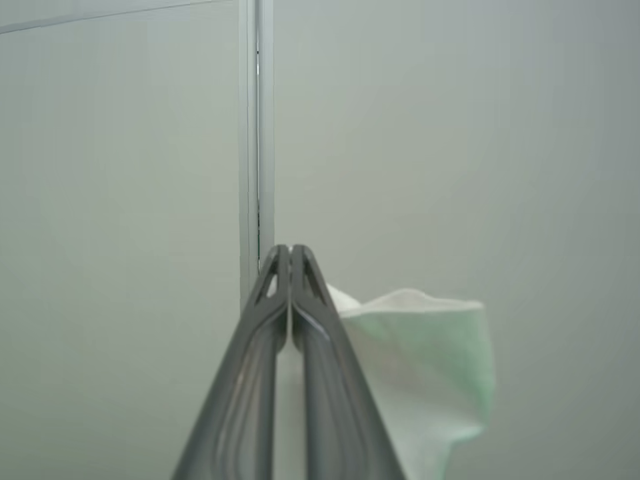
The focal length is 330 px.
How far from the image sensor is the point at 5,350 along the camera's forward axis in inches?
26.56

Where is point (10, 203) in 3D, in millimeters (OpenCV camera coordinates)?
(-697, -83, 662)

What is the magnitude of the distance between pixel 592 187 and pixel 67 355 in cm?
112.4

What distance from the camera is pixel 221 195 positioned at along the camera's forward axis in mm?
651

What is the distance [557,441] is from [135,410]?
0.841m

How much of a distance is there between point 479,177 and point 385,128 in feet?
0.665

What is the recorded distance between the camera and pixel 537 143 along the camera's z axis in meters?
0.634

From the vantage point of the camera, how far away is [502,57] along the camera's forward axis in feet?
2.083

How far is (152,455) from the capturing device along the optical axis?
65.5 centimetres

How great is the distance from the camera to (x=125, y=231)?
2.157 ft

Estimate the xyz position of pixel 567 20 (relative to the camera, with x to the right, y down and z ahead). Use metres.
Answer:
(0.473, -0.421, 0.629)

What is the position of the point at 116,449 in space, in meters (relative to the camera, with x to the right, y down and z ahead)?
(-0.439, 0.453, 0.659)

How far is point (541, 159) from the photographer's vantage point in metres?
0.634

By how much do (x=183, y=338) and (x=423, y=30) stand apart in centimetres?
78.6

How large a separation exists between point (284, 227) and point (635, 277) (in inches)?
26.27

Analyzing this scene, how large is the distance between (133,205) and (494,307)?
748 mm

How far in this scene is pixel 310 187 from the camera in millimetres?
655

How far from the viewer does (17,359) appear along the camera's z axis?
0.674 metres
